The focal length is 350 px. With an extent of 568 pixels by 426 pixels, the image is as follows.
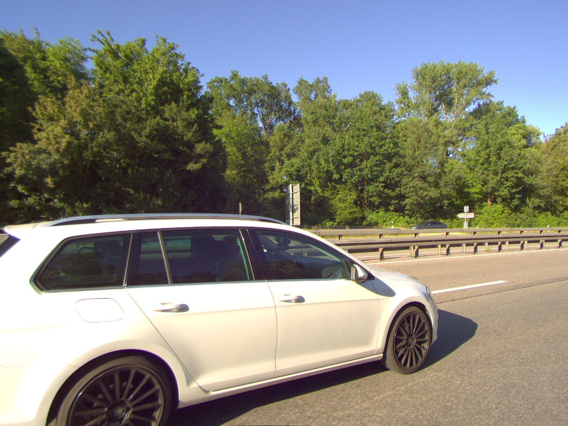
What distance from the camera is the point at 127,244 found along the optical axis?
2.27m

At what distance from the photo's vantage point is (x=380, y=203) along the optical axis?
57.4 metres

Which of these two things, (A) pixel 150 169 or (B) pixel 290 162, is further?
(B) pixel 290 162

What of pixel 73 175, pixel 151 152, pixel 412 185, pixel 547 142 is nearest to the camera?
pixel 73 175

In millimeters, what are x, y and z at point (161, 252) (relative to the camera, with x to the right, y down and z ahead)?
(-830, 257, 2327)

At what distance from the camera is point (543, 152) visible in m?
63.0

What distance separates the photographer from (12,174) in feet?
62.7

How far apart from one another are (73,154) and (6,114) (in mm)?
4203

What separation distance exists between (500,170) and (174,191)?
49.3 meters

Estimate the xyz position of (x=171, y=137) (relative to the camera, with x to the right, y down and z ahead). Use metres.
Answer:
(-7.66, -4.92, 23.42)

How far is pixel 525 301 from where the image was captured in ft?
20.7

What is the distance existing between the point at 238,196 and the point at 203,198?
279 centimetres

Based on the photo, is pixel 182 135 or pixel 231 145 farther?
pixel 231 145

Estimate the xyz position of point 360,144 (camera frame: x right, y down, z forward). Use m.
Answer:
(10.31, -8.92, 47.94)

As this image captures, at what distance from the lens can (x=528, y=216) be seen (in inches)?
2196

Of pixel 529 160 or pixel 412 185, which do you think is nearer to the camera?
pixel 412 185

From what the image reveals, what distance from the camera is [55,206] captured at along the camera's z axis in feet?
70.2

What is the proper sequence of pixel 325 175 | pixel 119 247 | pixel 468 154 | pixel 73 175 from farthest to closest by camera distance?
pixel 468 154, pixel 325 175, pixel 73 175, pixel 119 247

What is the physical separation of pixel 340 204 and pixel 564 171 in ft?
152

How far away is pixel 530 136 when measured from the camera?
73.8 meters

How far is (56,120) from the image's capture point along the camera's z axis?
1787cm

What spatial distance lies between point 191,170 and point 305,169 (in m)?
33.9

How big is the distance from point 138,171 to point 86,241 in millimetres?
21768
